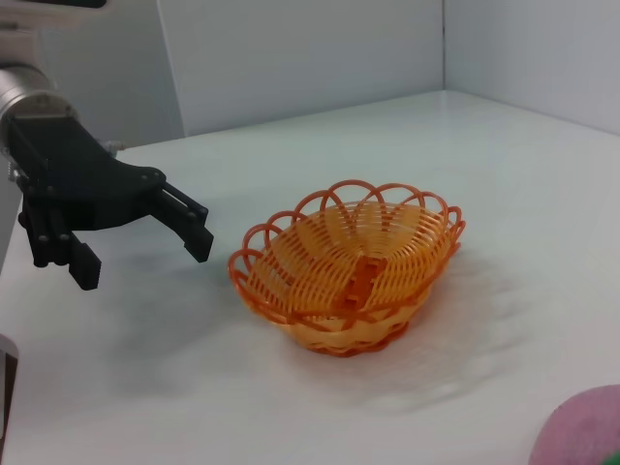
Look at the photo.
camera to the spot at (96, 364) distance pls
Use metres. It's about 0.333 metres away.
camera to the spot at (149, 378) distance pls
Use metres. It's about 0.316 metres away.
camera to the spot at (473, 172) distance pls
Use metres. It's about 0.549 metres away.
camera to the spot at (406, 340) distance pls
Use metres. It's about 0.324 metres away.
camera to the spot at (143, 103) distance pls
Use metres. It's about 0.884 metres away.
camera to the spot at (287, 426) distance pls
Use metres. It's about 0.273 metres away.
